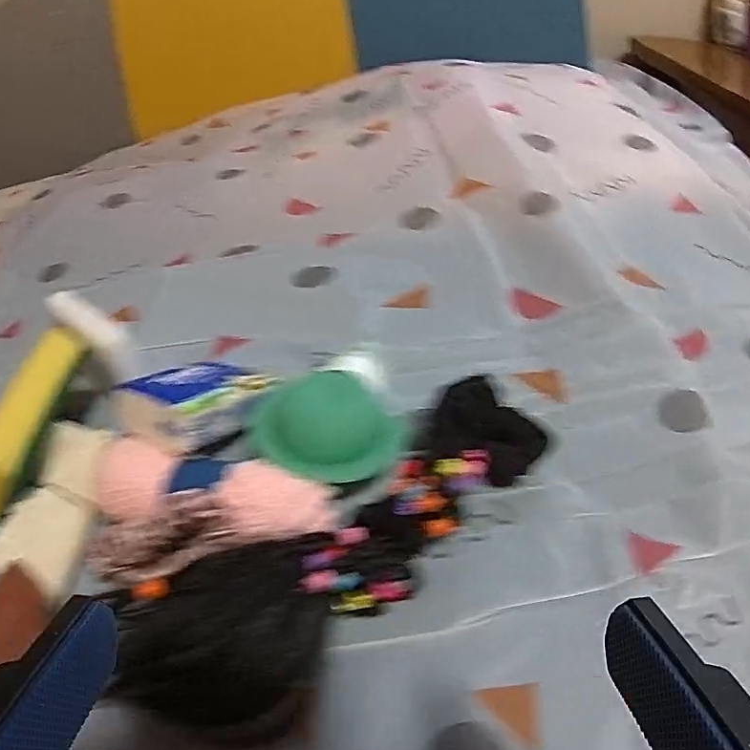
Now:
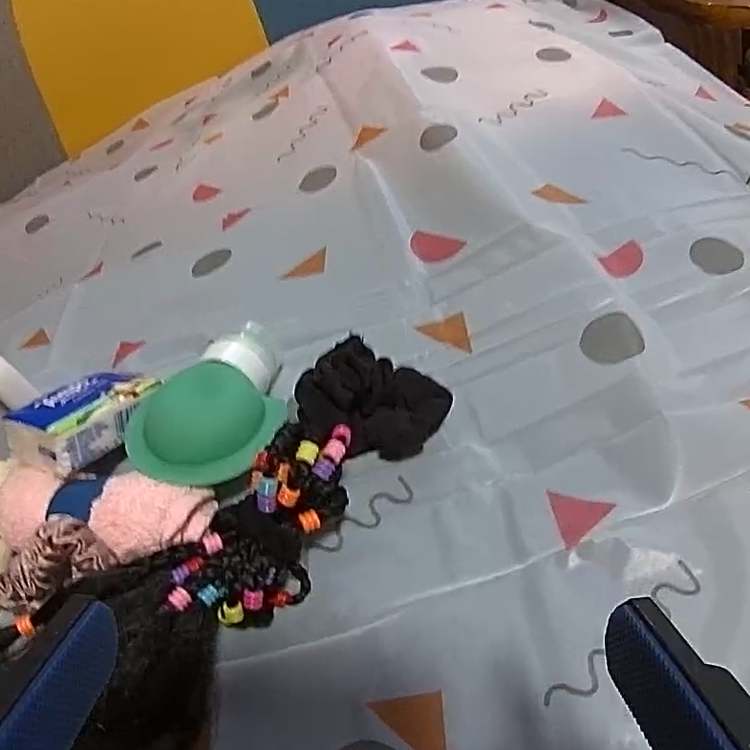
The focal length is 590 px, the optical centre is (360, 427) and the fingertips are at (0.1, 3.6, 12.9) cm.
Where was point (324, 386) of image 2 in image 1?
[460, 413]
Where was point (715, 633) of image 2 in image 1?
[749, 658]
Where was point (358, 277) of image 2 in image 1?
[460, 319]
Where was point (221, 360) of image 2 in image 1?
[347, 372]
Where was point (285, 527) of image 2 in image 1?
[419, 529]
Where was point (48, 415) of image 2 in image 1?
[173, 392]
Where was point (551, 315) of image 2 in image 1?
[632, 383]
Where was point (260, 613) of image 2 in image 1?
[379, 604]
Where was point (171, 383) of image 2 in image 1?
[301, 385]
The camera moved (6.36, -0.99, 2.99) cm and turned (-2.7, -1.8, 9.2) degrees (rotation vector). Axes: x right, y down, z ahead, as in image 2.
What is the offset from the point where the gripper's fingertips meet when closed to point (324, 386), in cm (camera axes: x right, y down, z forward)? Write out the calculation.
In image 1: (460, 413)
Lens distortion: small
Without the rotation = (460, 413) rotated by (2.7, 1.8, -9.2) degrees = (474, 368)
Parallax in x = 474 - 324 = 150 px
Pixels from centre = 474 - 360 = 114 px
Depth = (focal length · move right - pixels from centre · move ahead) / parallax = (590 · 6.36 - 114 · 2.99) / 150 = (3752.4 - 340.86) / 150 = 3411.54 / 150 = 22.7 cm
Right of the camera = (x - centre x) · depth / focal length = (324 - 360) · 22.7 / 590 = -1.4 cm
Down from the camera = (y - centre y) · depth / focal length = (386 - 427) · 22.7 / 590 = -1.6 cm
From the fingertips = (right, down, depth) - fingertips = (-1.4, -1.6, 22.7) - (0.1, 3.6, 12.9) = (-1.5, -5.2, 9.8) cm
If I closed now, would that point be between the fingertips? no
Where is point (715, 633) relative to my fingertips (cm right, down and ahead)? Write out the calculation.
In image 1: (749, 658)
Lens distortion: too large to triangulate
Estimated depth ≈ 16.4 cm
Right of the camera ≈ 12.0 cm
Down from the camera ≈ 7.0 cm
From the fingertips = (right, down, depth) - fingertips = (12.0, 7.0, 16.4) - (0.1, 3.6, 12.9) = (11.9, 3.4, 3.5) cm
If I closed now, would that point be between the fingertips? no
